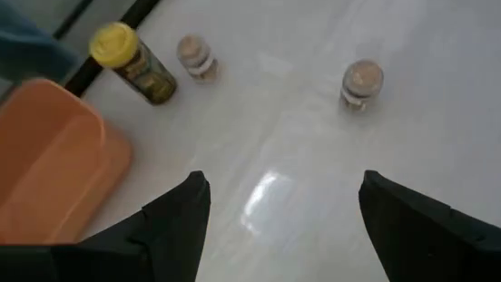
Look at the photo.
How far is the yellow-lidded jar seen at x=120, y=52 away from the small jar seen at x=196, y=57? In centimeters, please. Best guess: 8.4 centimeters.
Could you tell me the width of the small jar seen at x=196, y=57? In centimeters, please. Looks like 3.8 centimeters.
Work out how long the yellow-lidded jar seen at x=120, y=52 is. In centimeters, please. Somewhere around 11.4 centimeters.
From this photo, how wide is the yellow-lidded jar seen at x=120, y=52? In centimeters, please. Roughly 4.2 centimeters.
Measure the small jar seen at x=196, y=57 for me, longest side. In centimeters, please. Maybe 6.6 centimeters.
